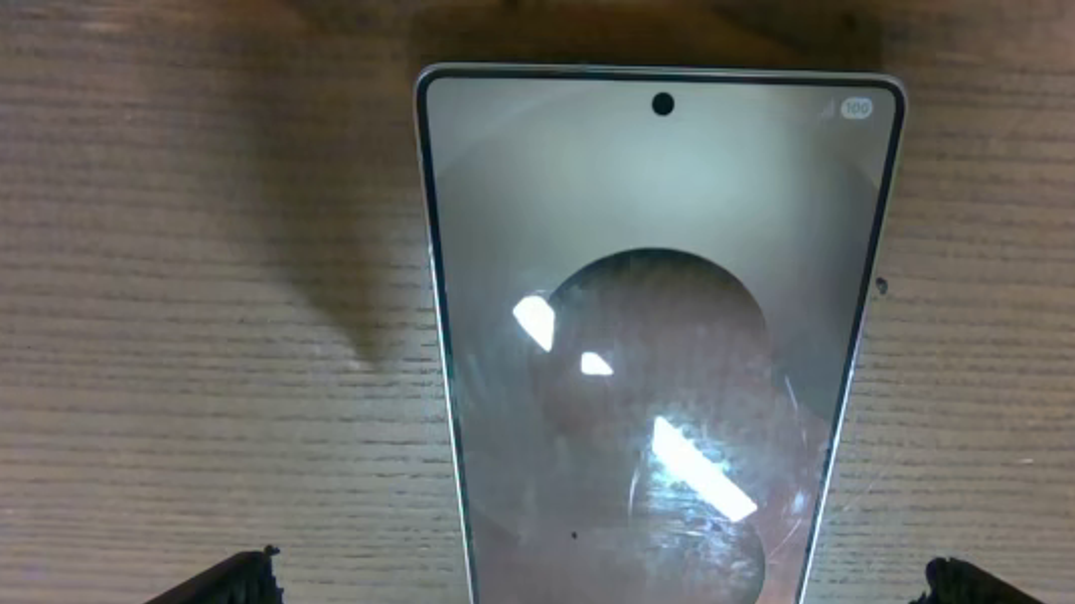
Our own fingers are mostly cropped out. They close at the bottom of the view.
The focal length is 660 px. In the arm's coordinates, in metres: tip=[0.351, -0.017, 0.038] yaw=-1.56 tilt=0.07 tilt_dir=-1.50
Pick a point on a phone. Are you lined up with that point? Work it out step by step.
Phone: pixel (657, 198)
Going straight down, the gripper lands at: (601, 443)
Offset right in the picture ≈ 0.010 m
Offset up in the picture ≈ 0.049 m
Picture right, in the arm's axes = (cos(yaw), sin(yaw)) = (cos(-1.56), sin(-1.56)) = (0.011, -1.000)
Picture up, in the arm's axes = (-sin(yaw), cos(yaw)) = (1.000, 0.011)
Move = offset right × picture right + offset up × picture up = 0.010 × (0.011, -1.000) + 0.049 × (1.000, 0.011) = (0.049, -0.009) m
Target = tip + move = (0.351, -0.017) + (0.049, -0.009) = (0.400, -0.026) m
Length of the move = √(0.049² + (-0.009)²) = 0.050 m
Lined up (within 0.02 m)? 0.050 ≥ 0.02, so no
